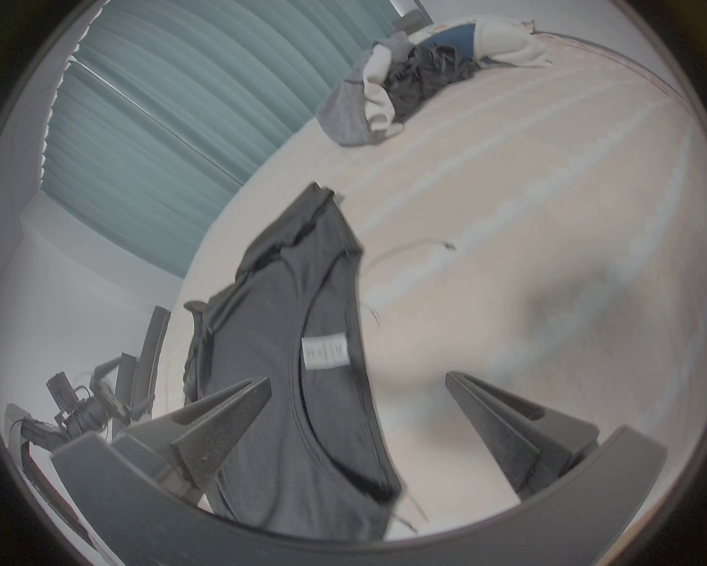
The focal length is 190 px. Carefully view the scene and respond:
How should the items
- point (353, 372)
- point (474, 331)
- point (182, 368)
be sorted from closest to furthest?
point (474, 331)
point (353, 372)
point (182, 368)

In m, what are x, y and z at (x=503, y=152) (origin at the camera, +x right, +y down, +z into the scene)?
(0.133, -0.115, 0.122)

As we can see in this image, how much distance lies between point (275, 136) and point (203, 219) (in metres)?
1.056

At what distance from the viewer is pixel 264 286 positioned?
0.744ft

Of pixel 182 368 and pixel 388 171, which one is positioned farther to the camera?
pixel 182 368

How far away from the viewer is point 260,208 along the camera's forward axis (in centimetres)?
44.6

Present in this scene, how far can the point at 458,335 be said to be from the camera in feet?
0.316

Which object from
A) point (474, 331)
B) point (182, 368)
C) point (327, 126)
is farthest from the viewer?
point (182, 368)

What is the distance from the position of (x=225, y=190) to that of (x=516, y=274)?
1.896 m

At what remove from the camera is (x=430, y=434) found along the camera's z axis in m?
0.081

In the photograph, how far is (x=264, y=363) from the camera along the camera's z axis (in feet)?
0.570

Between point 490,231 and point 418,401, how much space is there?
0.113 m

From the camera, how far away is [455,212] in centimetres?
12.9

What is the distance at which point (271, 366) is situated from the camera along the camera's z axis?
16.6 centimetres

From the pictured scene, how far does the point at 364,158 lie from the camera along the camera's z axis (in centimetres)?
24.5

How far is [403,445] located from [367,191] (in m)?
0.226

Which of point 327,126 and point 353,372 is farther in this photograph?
point 327,126

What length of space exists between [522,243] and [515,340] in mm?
58

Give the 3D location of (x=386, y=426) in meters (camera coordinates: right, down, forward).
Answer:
(0.019, 0.084, 0.096)

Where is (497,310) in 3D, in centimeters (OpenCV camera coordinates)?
(7.9, 1.5, 8.9)

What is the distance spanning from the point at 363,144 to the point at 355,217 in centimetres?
16.3

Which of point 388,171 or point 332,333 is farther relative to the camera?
point 388,171

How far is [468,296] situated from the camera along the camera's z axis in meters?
0.102
